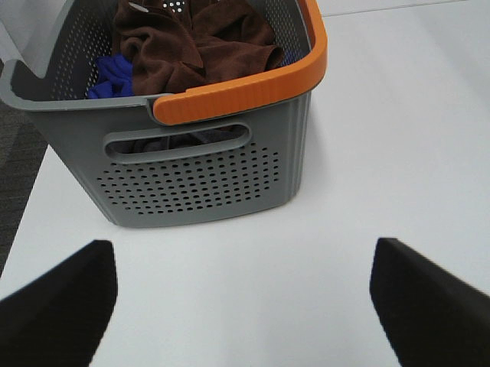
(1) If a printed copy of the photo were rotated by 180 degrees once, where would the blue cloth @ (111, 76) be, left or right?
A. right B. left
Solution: A
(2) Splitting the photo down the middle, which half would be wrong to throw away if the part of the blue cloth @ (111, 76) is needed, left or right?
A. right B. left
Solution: B
